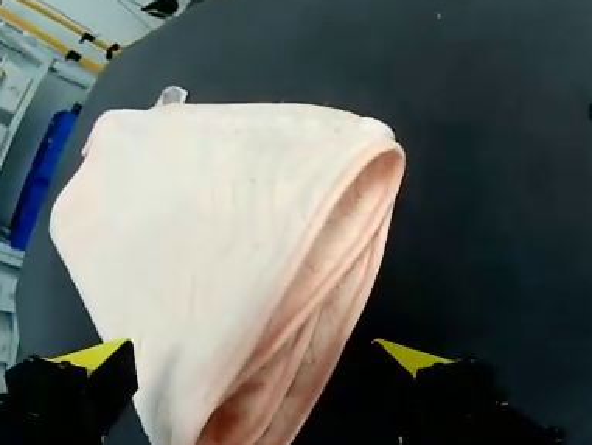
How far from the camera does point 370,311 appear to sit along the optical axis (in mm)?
132

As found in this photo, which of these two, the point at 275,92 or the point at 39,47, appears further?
the point at 39,47

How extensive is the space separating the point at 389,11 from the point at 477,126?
11.3 centimetres

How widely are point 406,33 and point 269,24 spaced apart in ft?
0.49

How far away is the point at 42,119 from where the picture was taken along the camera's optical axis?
149.4 centimetres

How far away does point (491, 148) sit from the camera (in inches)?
4.82

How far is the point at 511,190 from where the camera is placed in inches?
4.42

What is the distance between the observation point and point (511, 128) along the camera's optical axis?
118 millimetres

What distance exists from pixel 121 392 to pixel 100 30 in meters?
2.45

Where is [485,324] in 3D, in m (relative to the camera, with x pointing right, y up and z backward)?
(0.072, -0.036, -0.103)

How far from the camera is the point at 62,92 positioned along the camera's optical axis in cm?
153.7

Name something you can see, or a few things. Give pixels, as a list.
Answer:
- towel (233, 255)

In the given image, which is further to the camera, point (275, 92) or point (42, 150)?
point (42, 150)

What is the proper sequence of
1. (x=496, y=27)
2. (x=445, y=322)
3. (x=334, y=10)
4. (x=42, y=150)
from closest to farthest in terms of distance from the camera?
1. (x=445, y=322)
2. (x=496, y=27)
3. (x=334, y=10)
4. (x=42, y=150)

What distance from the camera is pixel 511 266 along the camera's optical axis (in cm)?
10.4

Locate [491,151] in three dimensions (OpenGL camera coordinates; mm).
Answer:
(86, 31, -122)

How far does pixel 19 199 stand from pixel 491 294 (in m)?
2.20

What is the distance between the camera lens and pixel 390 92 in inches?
6.42
